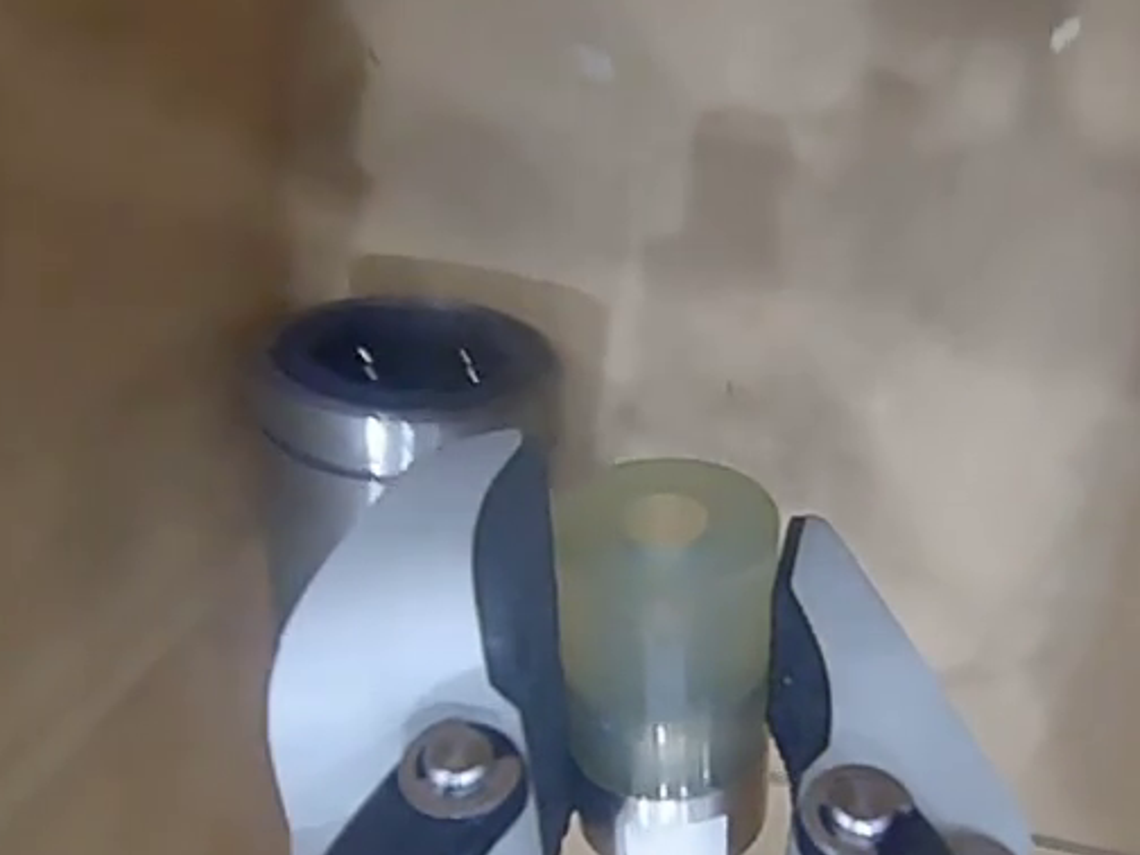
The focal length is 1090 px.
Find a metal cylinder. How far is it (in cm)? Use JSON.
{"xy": [363, 390], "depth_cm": 17.2}
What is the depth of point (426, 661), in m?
0.10
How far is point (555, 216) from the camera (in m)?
0.20
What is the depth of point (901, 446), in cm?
21.1
